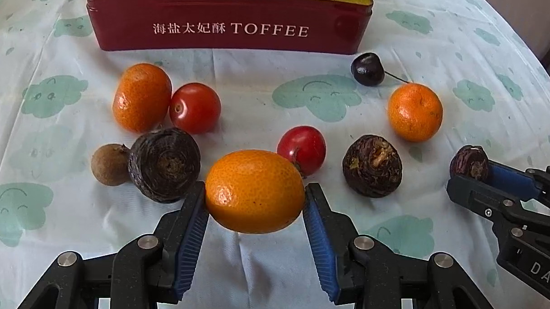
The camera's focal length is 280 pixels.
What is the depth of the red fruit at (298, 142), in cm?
15.4
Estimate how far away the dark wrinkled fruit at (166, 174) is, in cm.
14.2
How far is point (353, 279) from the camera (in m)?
0.063
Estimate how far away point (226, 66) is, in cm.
20.9
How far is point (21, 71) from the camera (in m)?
0.191
